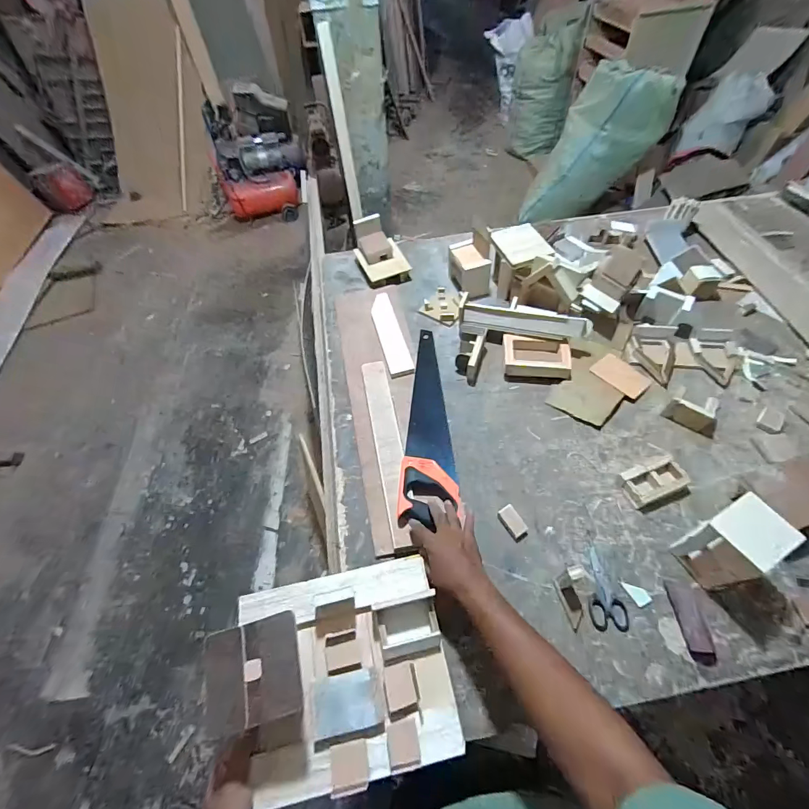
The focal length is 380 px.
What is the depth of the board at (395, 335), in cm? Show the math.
Opposite edges: (377, 294), (404, 375)
Actual span across the line of sight ~ 21.9 cm
Apparent span = sqrt((404 - 377)**2 + (375 - 294)**2) = 85 px
Depth = focal length * actual span / apparent span = 380 * 21.9 / 85 = 97.9 cm
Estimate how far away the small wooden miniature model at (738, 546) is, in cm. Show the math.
Opposite edges: (696, 582), (785, 518)
Actual span across the line of sight ~ 17.2 cm
Apparent span = sqrt((785 - 696)**2 + (582 - 518)**2) = 110 px
Depth = focal length * actual span / apparent span = 380 * 17.2 / 110 = 59.4 cm
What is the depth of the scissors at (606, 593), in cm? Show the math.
Opposite edges: (592, 544), (616, 628)
Actual span across the line of sight ~ 14.4 cm
Apparent span = sqrt((616 - 592)**2 + (628 - 544)**2) = 87 px
Depth = focal length * actual span / apparent span = 380 * 14.4 / 87 = 62.9 cm
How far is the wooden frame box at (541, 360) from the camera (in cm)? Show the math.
Opposite edges: (503, 356), (571, 360)
Actual span across the line of sight ~ 15.9 cm
Apparent span = sqrt((571 - 503)**2 + (360 - 356)**2) = 68 px
Depth = focal length * actual span / apparent span = 380 * 15.9 / 68 = 88.9 cm
